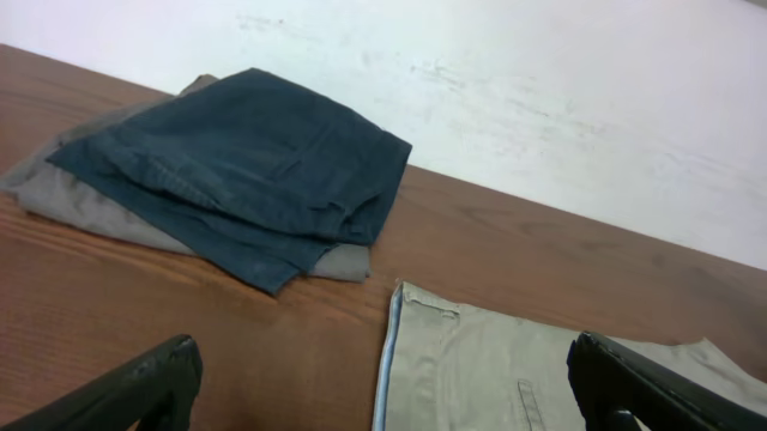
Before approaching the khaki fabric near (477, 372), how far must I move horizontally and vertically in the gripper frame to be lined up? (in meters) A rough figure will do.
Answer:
It's 0.07m right and 0.18m down in the gripper's frame.
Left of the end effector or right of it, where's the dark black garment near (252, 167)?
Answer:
left
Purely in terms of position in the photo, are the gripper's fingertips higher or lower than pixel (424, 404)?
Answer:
The gripper's fingertips are higher in the photo.
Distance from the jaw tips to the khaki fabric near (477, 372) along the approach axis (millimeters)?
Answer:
Roughly 156mm.
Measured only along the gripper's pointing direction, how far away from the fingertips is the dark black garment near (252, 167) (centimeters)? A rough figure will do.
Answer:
30cm more.
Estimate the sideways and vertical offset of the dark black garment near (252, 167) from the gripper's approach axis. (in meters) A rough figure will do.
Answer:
You'd move 0.14m left and 0.06m down.
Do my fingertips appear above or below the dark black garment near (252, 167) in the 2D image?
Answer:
In the 2D image, the fingertips are below the dark black garment near (252, 167).
